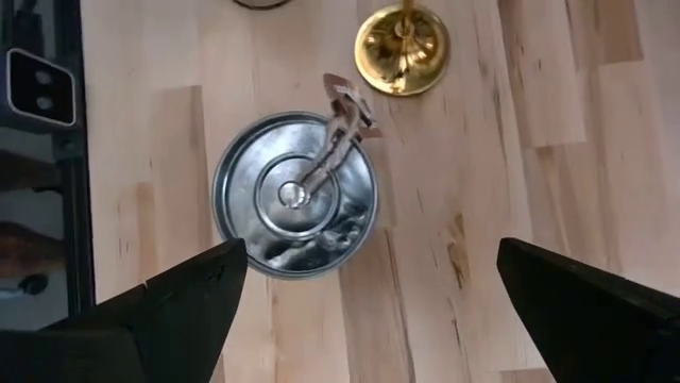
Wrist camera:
Q: With the gold holder near <402, 48> as the goal, is the required motion of the lidded tin near <295, 196> to the left or to the right in the image?
A: right
Q: With the lidded tin near <295, 196> as the fixed target, is the gold holder near <402, 48> moved down or up in the image?
A: down
Q: Destination is the lidded tin near <295, 196>. Moving the gold holder near <402, 48> there: closer to the camera or farther from the camera?
A: closer
